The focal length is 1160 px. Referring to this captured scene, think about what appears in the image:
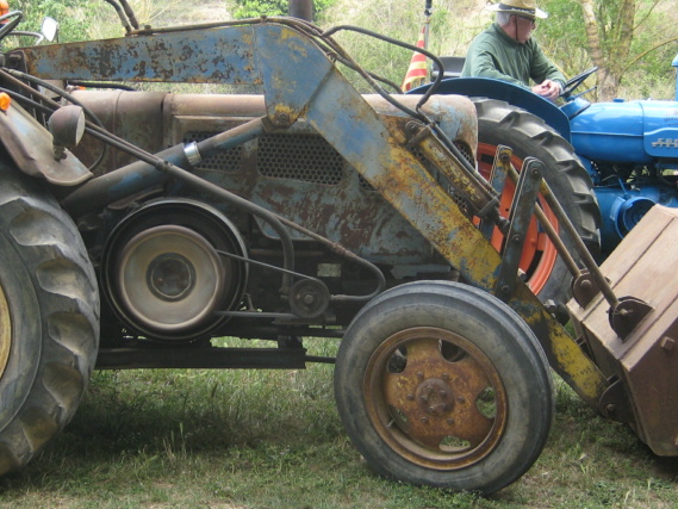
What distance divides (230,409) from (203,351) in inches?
27.2

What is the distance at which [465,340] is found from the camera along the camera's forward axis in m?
4.29

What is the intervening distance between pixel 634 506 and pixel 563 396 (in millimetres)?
1451

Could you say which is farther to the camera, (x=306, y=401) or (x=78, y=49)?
(x=306, y=401)

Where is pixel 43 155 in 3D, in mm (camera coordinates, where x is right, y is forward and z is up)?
(-1128, 4348, 378)

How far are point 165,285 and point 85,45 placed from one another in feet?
3.37

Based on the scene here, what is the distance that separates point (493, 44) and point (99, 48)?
11.1 ft

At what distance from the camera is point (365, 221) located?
199 inches

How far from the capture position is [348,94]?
178 inches

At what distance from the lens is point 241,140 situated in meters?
4.66

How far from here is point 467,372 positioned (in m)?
4.33

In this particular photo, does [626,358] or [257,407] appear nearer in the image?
[626,358]

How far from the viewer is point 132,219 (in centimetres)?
468

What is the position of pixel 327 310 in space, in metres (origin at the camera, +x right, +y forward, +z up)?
(-0.05, 4.82, -0.23)

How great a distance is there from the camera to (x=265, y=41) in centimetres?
449

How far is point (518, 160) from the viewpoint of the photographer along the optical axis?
6364 mm

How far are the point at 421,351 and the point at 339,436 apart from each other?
935 mm

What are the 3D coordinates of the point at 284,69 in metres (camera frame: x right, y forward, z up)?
(-0.21, 4.50, 0.72)

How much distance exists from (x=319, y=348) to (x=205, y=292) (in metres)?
1.87

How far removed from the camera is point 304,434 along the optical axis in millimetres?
5185
